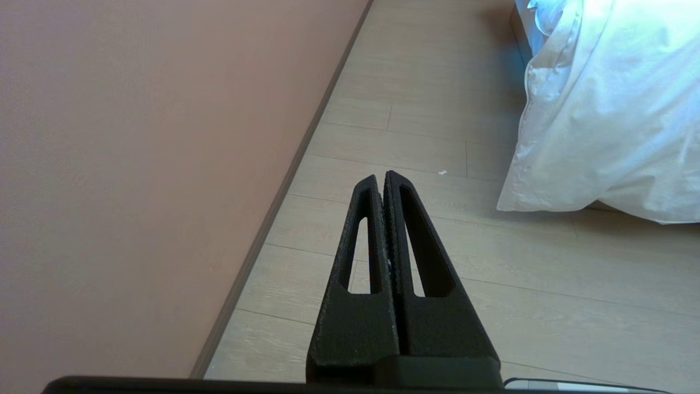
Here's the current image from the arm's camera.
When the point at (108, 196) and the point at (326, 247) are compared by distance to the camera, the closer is the point at (108, 196).
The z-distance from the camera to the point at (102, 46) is 388 mm.
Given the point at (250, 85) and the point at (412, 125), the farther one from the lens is the point at (412, 125).
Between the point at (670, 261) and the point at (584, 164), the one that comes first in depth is the point at (584, 164).
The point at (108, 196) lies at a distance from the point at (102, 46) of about 170 mm.
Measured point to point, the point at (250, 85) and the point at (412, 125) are 778 mm apart.
